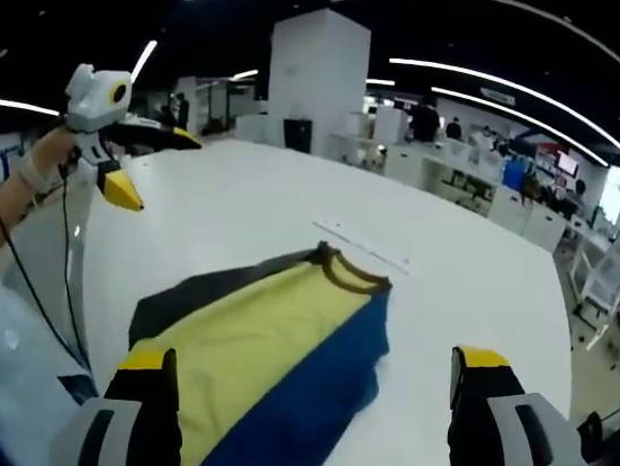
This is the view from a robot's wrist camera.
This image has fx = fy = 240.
[INFO] range the thin pale strip located at 362,244 to the square white pillar located at 315,66: 2.94m
[INFO] deeper of the thin pale strip located at 362,244 and the square white pillar located at 315,66: The square white pillar
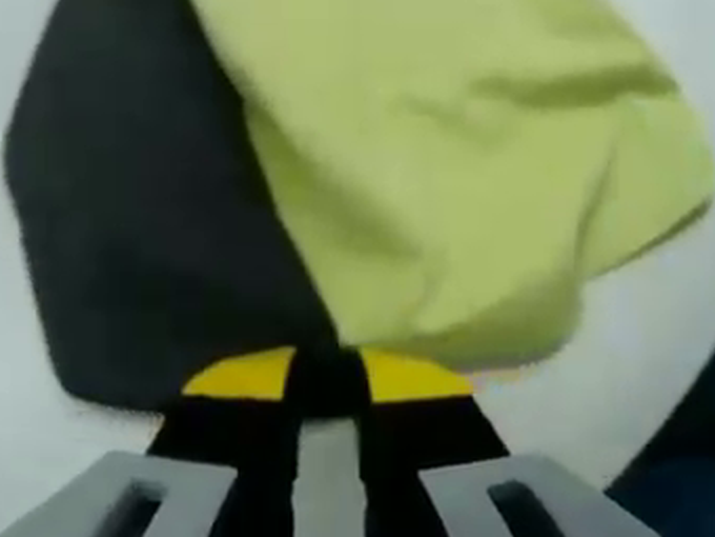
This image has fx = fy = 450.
[INFO] range the spot at pixel 526,215 to the T-shirt located at 348,89: 0.09m
[INFO] deeper of the spot at pixel 141,399 and the spot at pixel 467,36: The spot at pixel 467,36
